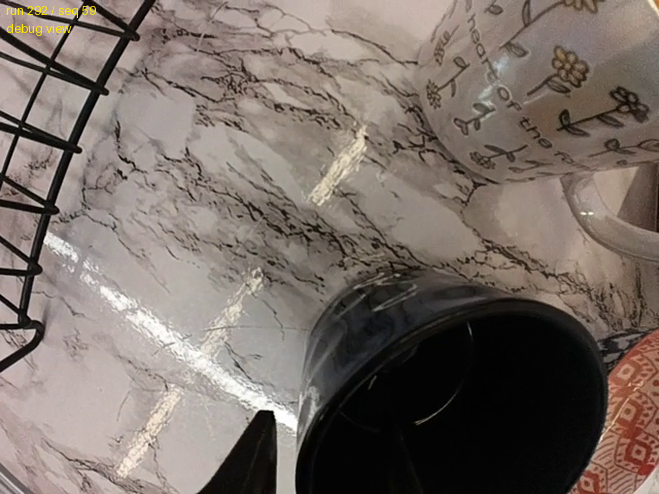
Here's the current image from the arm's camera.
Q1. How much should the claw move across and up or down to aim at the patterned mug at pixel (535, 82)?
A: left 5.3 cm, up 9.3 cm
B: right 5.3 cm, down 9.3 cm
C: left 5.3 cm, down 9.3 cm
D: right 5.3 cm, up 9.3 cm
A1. D

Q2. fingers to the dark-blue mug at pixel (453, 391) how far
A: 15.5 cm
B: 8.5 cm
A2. B

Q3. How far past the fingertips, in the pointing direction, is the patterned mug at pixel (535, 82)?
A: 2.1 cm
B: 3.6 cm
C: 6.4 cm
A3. A

